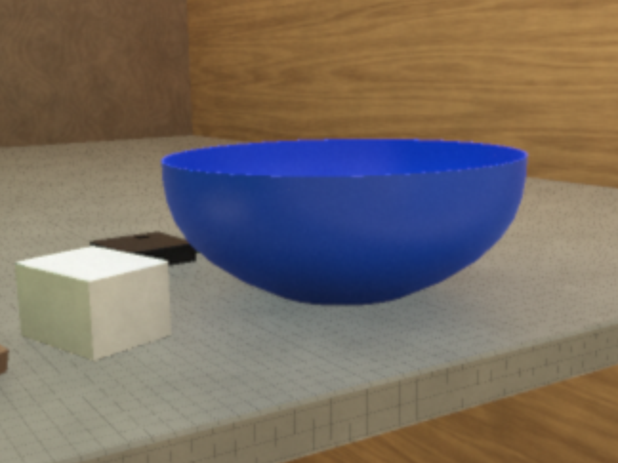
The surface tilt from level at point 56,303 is 90°.
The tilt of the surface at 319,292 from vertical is 58°.
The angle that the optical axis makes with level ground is 11°.
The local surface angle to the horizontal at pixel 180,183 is 87°.
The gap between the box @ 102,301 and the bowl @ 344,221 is 38 millimetres.
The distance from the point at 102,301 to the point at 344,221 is 143 millimetres.
